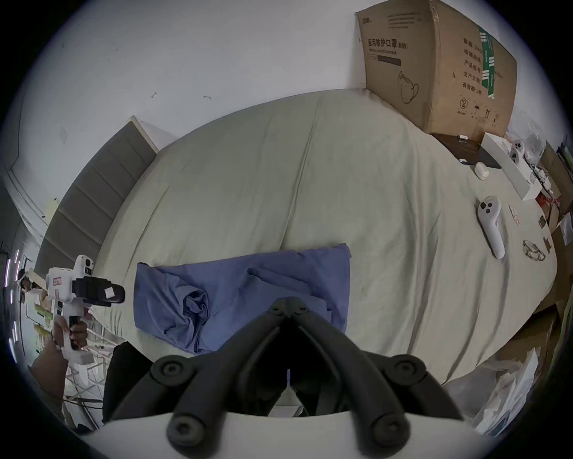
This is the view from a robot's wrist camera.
What's the distance to the spot at (386,309) from the camera position?
18.5cm

Where along the depth axis is the spot at (308,243), counting from the camera?
26.6cm

How far does the camera sit from the spot at (219,316)?
21.6cm

How far is the spot at (236,144) from where the picture was taken?
53.0cm

does the spot at (372,97) exceed 40cm in distance from the camera
yes

Find the real distance, not the image one, between the spot at (252,251) and the spot at (386,309).
22.7cm

